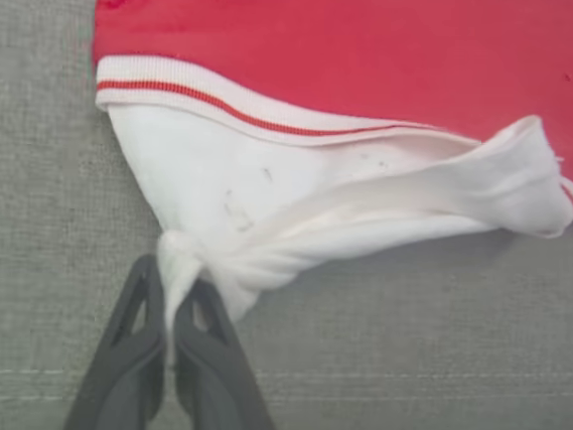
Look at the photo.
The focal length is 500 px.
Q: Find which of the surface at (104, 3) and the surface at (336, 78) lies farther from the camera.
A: The surface at (336, 78).
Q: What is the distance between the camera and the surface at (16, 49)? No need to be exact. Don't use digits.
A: Fifteen centimetres.
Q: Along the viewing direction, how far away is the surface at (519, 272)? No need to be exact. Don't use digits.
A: Twenty-two centimetres.
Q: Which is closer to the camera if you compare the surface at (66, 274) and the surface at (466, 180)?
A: The surface at (66, 274).
